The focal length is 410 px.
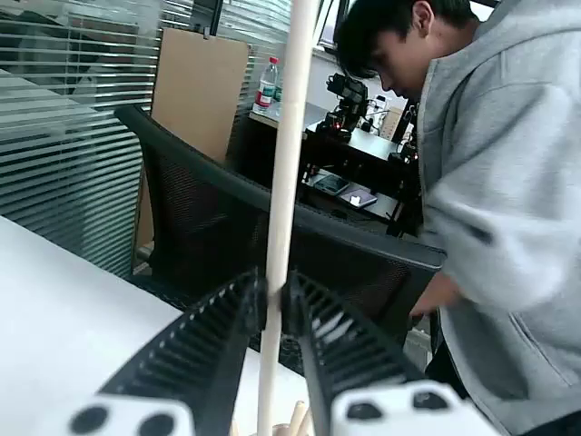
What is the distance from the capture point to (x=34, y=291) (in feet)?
1.53

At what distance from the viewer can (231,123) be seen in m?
1.39

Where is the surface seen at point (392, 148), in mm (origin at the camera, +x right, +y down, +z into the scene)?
(297, -224, 1309)

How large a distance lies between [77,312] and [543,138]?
0.52 metres

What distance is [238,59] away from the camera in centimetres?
126.5

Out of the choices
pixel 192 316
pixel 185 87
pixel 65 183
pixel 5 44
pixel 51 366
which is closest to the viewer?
pixel 192 316

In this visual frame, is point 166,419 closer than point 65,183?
Yes

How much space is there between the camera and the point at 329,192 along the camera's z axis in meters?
1.21

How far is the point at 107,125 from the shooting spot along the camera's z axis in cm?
96.8

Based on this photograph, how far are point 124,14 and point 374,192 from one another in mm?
830

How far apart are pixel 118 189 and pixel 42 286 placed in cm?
65.0

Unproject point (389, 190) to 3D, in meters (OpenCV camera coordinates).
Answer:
(0.291, -0.091, 1.320)

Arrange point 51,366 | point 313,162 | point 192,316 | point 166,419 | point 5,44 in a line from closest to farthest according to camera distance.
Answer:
point 166,419, point 192,316, point 51,366, point 5,44, point 313,162

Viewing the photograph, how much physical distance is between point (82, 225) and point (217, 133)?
0.51 metres

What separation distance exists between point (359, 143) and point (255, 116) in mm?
470

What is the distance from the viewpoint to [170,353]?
0.09m

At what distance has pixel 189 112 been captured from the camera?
117.2 cm

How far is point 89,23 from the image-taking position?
82.8cm

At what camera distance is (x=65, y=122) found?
871 mm

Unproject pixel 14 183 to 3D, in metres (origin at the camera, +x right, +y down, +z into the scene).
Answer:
(-0.571, -0.069, 0.822)

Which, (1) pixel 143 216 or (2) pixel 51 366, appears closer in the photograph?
(2) pixel 51 366

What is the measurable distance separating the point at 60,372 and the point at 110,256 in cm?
82.1
